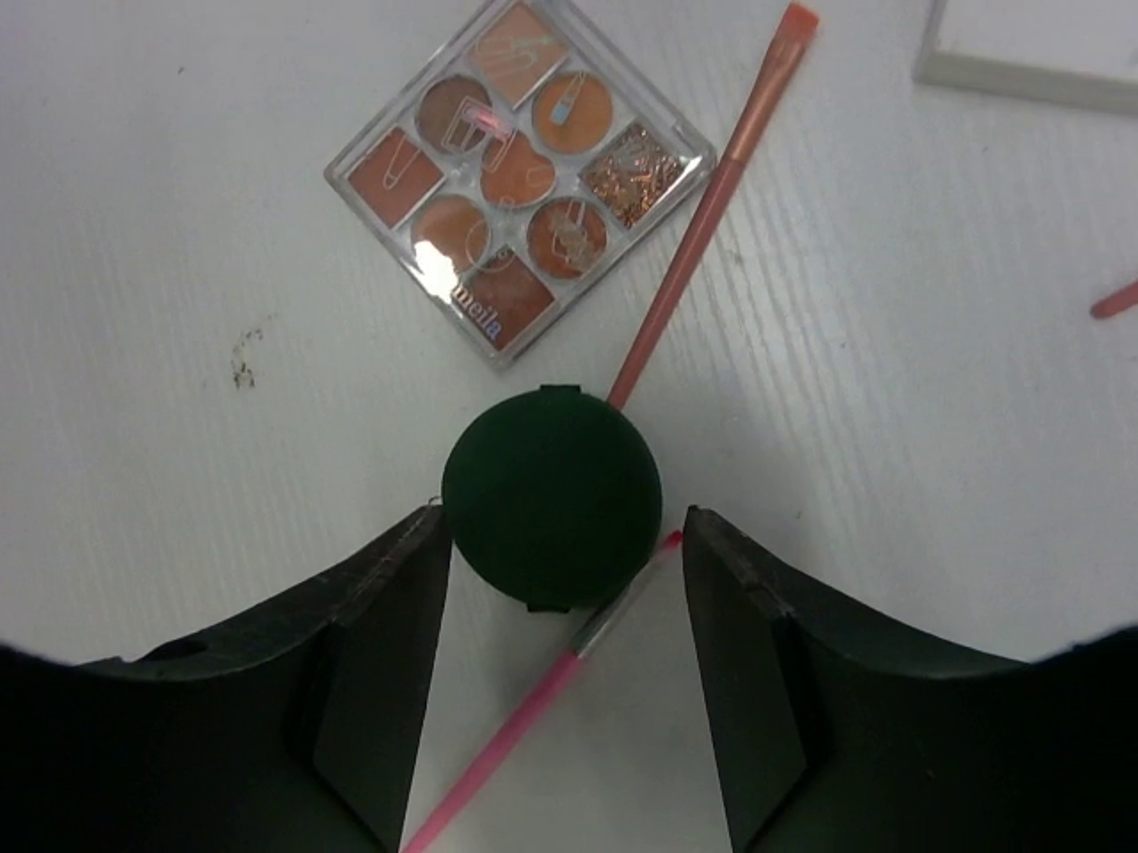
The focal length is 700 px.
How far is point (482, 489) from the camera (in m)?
0.161
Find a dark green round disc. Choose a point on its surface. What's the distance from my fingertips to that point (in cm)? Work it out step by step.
Where the fingertips would meet: at (562, 522), depth: about 14.9 cm
Dark green round disc: at (552, 478), depth: about 15.7 cm
Ahead = object depth - fingertip depth = 15.7 - 14.9 = 0.8 cm
Right of the fingertips: about -0.2 cm
Down from the fingertips: about -0.8 cm
Distance = sqrt(ahead^2 + right^2 + down^2) = sqrt(0.8^2 + (-0.2)^2 + (-0.8)^2) = 1.1 cm
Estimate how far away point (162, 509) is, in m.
0.191
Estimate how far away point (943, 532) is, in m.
0.155
